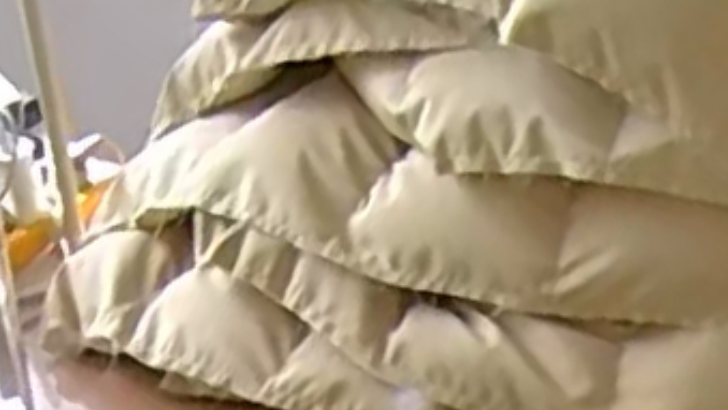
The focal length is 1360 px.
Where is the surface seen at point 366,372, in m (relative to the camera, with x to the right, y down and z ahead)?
(0.001, 0.095, 0.773)

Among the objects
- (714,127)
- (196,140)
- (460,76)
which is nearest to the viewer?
(714,127)

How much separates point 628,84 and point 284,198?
231mm

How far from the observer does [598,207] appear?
0.740m

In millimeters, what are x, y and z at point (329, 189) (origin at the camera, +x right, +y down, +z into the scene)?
(-21, -9, 840)

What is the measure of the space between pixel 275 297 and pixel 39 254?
14.00 inches

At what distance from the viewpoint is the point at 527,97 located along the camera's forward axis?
749mm

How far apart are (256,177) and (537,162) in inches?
7.74

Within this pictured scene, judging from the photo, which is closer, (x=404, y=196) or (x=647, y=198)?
(x=647, y=198)

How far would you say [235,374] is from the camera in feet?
2.679

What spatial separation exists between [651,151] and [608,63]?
51 mm

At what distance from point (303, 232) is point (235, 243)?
5.2cm

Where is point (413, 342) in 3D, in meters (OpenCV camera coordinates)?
(0.028, 0.078, 0.777)

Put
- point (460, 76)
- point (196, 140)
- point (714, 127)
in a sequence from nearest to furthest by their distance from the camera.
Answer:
point (714, 127), point (460, 76), point (196, 140)

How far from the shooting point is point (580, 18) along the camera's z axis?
28.49 inches

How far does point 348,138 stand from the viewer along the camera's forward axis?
34.06 inches

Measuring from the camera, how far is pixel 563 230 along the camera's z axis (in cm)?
75.2

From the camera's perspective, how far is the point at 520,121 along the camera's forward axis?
75.0 centimetres

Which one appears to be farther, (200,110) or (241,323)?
(200,110)

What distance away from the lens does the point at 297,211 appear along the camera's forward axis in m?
0.834

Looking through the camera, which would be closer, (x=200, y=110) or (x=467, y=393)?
(x=467, y=393)

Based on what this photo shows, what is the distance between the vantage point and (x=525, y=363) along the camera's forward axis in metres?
0.750

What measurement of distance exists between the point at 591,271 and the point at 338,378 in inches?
6.15
